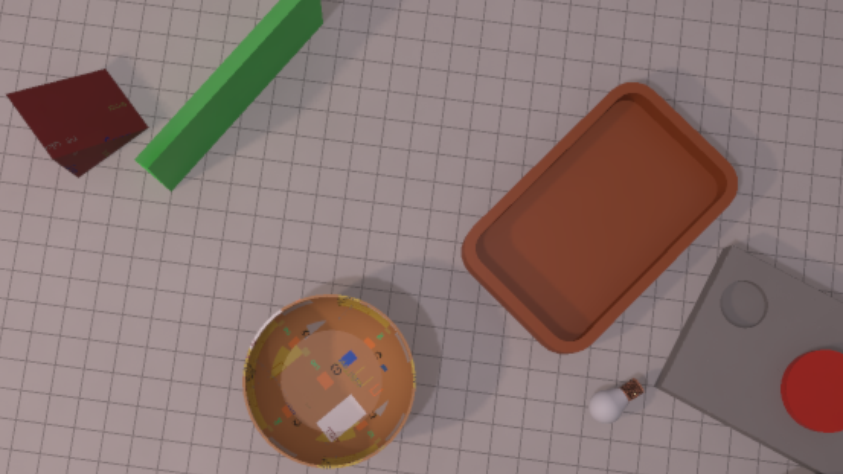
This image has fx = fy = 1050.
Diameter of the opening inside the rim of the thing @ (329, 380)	101 mm
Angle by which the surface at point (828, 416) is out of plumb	90 deg
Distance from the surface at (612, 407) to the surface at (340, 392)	171 mm
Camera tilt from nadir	9 deg
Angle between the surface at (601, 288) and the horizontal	0 deg
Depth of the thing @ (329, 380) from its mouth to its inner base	43 mm
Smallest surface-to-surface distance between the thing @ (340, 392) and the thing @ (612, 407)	115 mm
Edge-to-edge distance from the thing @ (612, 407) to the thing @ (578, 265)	28 mm
